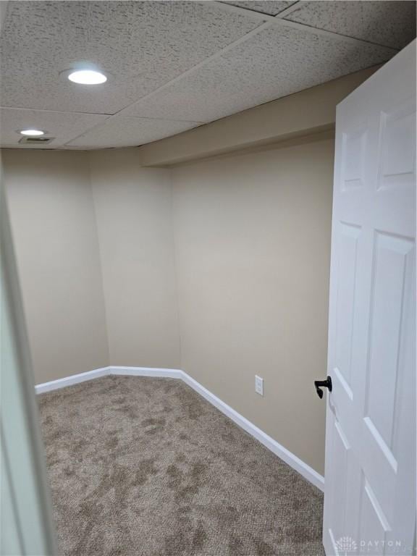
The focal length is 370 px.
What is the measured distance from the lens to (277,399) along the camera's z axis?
242 centimetres

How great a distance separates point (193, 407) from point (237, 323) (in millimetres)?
888

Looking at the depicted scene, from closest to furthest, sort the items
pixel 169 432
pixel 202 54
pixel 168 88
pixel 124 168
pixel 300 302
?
pixel 202 54 → pixel 168 88 → pixel 300 302 → pixel 169 432 → pixel 124 168

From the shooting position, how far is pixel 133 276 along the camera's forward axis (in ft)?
11.3

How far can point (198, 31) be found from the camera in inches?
39.3

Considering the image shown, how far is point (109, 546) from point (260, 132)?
2227 mm

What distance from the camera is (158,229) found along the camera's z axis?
3299 mm

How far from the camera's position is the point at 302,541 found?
5.94 ft

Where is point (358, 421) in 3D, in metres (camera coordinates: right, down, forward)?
(0.52, 0.49, 1.28)

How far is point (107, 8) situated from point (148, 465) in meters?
2.39

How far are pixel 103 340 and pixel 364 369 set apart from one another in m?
2.87

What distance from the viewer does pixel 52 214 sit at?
3.21 m

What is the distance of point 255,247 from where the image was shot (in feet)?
7.86

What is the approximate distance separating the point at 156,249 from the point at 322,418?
77.3 inches

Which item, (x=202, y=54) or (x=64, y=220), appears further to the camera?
(x=64, y=220)

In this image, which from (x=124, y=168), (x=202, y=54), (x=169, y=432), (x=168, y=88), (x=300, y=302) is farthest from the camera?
(x=124, y=168)

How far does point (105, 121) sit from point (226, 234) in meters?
1.07

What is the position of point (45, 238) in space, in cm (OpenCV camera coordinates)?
(-140, -34, 321)

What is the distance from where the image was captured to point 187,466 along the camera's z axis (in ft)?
7.77

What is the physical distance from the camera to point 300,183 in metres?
2.01

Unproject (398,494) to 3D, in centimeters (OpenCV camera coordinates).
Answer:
(49, 56, 97)

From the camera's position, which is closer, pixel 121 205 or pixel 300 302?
pixel 300 302

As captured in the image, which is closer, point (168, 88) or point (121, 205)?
point (168, 88)
